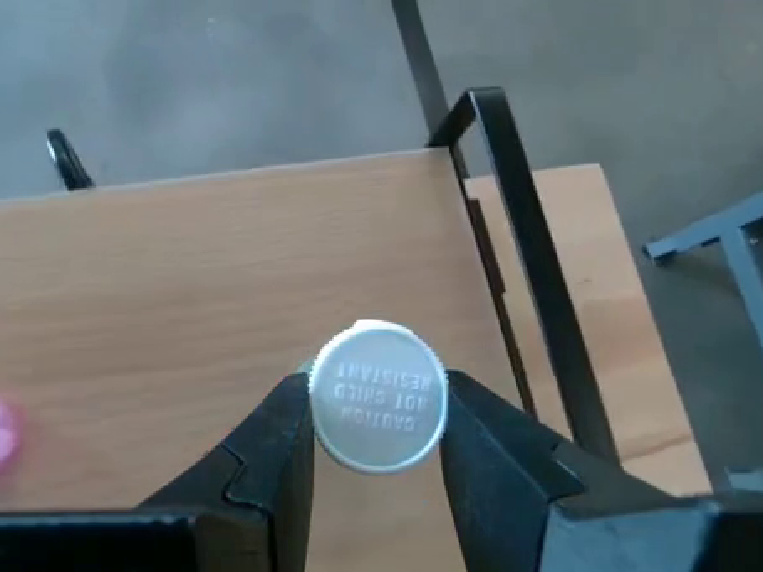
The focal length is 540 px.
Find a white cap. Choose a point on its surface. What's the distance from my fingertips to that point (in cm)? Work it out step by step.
Where the fingertips would meet: pixel (379, 395), depth ≈ 10.9 cm
White cap: pixel (376, 378), depth ≈ 9.9 cm
Forward = object depth − fingertip depth = 9.9 − 10.9 = -1.0 cm
Right of the fingertips ≈ -0.1 cm
Down from the fingertips ≈ -0.5 cm
Straight-line distance = √(forward² + right² + down²) = √((-1.0)² + (-0.1)² + (-0.5)²) = 1.1 cm
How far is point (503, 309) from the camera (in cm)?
18.1
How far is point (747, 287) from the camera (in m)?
1.181
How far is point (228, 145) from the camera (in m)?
1.254
